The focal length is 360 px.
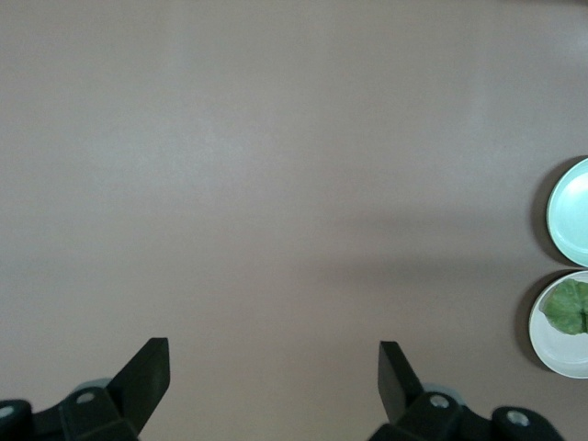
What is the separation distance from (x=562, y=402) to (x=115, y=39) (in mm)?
1038

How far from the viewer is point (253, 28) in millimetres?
593

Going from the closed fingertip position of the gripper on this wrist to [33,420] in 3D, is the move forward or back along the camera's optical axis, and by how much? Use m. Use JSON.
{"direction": "back", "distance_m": 0.063}

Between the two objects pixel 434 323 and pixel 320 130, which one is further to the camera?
pixel 434 323

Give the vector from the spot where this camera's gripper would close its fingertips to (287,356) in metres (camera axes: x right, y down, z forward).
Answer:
(-0.008, 0.183, 0.494)

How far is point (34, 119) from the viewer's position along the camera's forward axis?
0.610 m

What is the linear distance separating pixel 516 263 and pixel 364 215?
291 millimetres

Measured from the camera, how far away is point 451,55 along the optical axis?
23.48 inches

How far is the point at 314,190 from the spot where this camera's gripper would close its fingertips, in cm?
47.6

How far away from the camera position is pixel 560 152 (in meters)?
0.614

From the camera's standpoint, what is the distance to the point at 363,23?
0.591 m

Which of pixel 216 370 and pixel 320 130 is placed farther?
pixel 216 370

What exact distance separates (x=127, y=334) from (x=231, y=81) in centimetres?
49.4

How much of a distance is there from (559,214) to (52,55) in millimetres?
913

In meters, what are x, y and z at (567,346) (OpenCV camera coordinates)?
(0.492, 0.223, 0.642)

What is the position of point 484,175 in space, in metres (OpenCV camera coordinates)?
(0.328, -0.085, 0.619)

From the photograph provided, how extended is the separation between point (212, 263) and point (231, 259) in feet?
0.111

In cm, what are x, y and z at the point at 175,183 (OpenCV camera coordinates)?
(-21.3, -7.2, 62.2)

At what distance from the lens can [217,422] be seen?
674mm

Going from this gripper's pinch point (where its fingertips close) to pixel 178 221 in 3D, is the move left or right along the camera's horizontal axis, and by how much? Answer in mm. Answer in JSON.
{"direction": "left", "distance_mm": 199}

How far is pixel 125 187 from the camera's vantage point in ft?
2.046

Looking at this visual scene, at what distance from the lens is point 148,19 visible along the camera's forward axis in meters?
0.592

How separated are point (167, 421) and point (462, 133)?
756 millimetres

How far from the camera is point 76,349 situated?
0.659 meters
